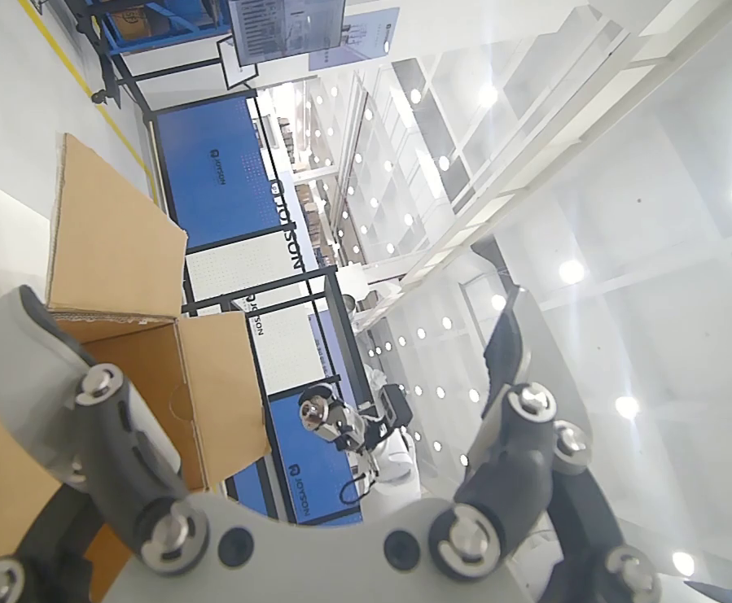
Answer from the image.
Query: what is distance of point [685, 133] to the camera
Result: Roughly 4.36 meters.
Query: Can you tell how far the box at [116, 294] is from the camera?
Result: Roughly 0.30 meters.
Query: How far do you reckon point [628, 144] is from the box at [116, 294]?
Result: Roughly 5.70 meters.
